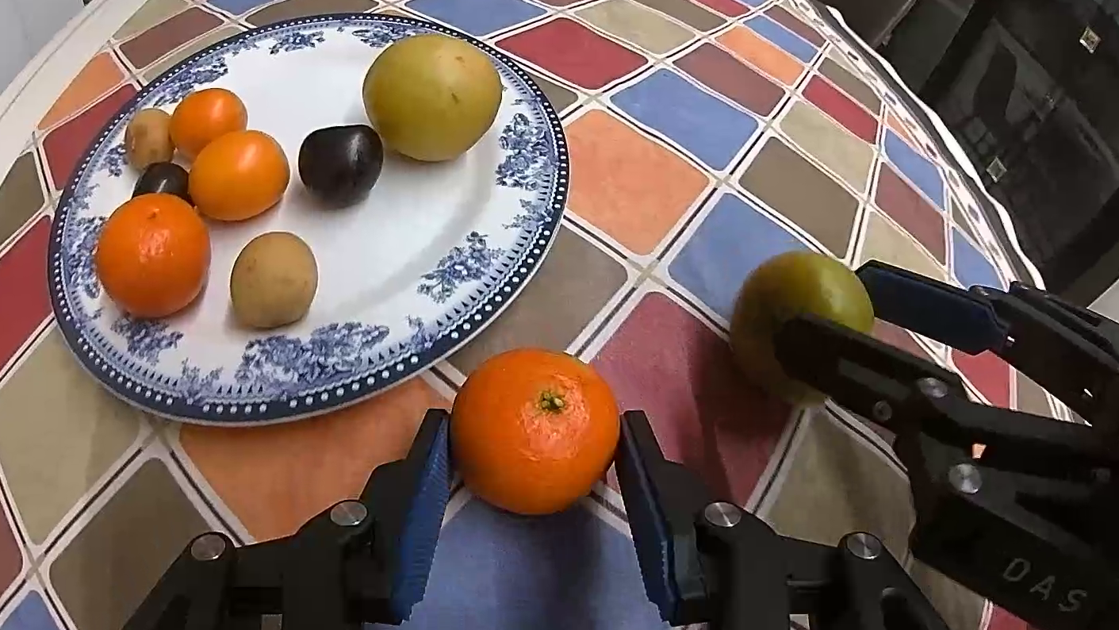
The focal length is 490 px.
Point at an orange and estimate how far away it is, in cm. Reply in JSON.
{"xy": [533, 417], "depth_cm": 9.7}
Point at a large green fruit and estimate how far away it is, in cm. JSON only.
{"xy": [431, 91], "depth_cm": 14.7}
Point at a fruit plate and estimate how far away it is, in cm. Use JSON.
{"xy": [431, 256], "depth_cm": 15.2}
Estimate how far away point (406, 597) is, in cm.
6.4
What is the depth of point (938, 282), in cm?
11.8
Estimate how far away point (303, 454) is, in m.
0.12
